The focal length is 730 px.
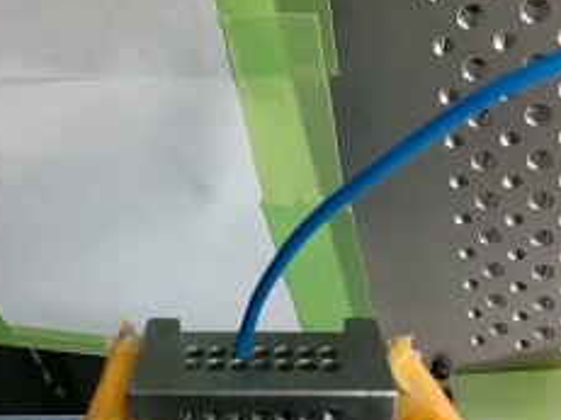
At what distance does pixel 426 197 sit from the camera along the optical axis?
1.020 feet

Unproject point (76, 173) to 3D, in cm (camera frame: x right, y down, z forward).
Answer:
(-10.9, -1.9, 38.7)

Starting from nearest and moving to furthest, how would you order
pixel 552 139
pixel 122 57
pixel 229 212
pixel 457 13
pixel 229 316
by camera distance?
pixel 457 13 → pixel 552 139 → pixel 122 57 → pixel 229 212 → pixel 229 316

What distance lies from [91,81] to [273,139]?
91 mm

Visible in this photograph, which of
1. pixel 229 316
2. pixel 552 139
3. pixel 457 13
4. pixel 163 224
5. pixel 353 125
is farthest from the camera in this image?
pixel 229 316

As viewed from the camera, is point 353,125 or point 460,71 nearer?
point 460,71

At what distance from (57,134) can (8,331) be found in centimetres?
21.5

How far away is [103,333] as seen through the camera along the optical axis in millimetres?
484

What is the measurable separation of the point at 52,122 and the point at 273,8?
15.0 cm

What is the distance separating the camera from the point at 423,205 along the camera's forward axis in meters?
0.314

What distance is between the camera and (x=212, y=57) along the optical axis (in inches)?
11.73

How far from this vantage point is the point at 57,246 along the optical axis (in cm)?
43.8

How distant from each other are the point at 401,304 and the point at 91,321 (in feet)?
0.728

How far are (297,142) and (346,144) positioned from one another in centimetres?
2.1

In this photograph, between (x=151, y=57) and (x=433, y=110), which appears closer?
(x=433, y=110)

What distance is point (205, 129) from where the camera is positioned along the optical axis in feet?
1.068

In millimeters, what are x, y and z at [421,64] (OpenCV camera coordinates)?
(50, -52, 270)

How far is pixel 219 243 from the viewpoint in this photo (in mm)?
374

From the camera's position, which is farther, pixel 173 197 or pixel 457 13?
pixel 173 197

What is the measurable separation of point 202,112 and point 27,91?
0.100 meters

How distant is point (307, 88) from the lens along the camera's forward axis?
0.960 feet

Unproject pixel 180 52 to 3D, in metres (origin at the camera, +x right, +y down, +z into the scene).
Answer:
(-0.041, -0.064, 0.302)

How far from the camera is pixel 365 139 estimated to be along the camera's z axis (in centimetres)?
30.0
